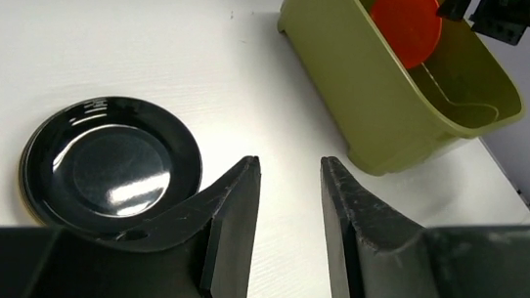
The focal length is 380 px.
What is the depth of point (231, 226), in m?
0.103
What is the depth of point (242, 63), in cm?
55.0
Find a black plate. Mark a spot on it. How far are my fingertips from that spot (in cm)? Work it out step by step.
Where the fingertips would meet: at (288, 162), depth ≈ 14.9 cm
Black plate: at (110, 161), depth ≈ 36.6 cm
Ahead = object depth - fingertip depth = 36.6 - 14.9 = 21.7 cm
Right of the fingertips ≈ -18.0 cm
Down from the fingertips ≈ 2.3 cm
Total distance = √(ahead² + right² + down²) = √(21.7² + (-18.0)² + 2.3²) = 28.3 cm
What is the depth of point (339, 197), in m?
0.100
